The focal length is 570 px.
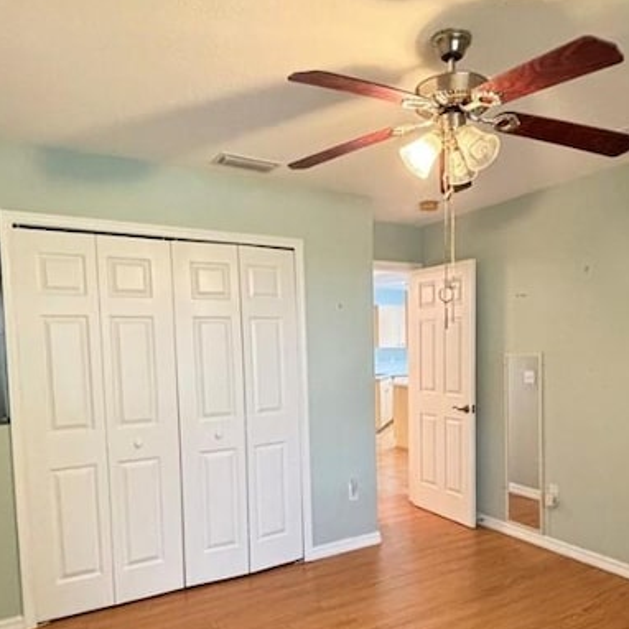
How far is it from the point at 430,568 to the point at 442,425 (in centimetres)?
129

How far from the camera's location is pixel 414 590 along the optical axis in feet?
10.1

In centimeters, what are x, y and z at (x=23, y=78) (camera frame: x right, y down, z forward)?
(-108, -87, 241)

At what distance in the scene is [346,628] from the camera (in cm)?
269

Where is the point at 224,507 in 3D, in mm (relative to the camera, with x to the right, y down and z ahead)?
(-542, 1196, 3414)

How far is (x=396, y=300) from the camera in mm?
9693

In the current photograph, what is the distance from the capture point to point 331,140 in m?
2.98

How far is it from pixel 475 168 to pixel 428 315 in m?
2.70

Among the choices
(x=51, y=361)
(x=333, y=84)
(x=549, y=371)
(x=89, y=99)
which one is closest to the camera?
(x=333, y=84)

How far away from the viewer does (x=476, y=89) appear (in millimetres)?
1731

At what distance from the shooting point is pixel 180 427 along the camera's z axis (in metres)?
3.33

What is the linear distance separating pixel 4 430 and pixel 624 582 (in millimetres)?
3501

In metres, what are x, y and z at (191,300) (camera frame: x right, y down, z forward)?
(-0.69, -0.06, 3.41)

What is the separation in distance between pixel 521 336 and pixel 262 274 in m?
1.85

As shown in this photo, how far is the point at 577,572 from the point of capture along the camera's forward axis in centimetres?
318

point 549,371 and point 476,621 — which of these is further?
point 549,371

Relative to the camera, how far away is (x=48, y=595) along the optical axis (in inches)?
116

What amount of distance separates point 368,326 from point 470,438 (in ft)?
3.86

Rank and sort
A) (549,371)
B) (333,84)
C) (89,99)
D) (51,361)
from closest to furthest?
1. (333,84)
2. (89,99)
3. (51,361)
4. (549,371)

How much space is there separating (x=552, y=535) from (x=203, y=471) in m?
2.37

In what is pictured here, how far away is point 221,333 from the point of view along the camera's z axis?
3.47m

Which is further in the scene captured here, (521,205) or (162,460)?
(521,205)

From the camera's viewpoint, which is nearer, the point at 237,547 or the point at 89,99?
the point at 89,99
